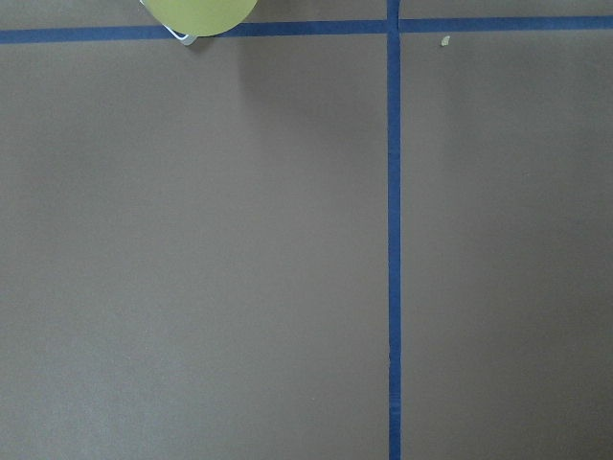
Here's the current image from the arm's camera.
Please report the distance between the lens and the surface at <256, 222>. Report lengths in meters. 0.354
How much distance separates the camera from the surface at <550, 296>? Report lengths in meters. 0.363
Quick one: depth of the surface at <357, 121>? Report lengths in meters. 0.345
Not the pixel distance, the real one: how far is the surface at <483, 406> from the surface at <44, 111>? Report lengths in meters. 0.426
